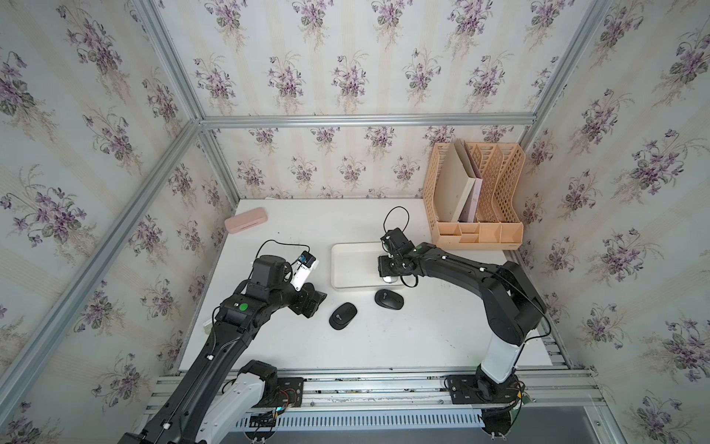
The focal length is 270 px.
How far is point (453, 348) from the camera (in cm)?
82.7
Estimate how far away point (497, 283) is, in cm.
48.9
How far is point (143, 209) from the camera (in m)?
0.681
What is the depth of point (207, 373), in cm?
43.5
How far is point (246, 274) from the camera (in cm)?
57.5
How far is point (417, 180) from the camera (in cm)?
120.1
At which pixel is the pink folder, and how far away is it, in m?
(469, 214), 1.003 m
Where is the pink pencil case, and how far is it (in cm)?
(240, 221), 111.5 cm
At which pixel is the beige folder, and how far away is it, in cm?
(455, 177), 100.3 cm
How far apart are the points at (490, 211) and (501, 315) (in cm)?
71.2
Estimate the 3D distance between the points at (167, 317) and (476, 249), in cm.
107.8
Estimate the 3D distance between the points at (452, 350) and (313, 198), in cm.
82.8
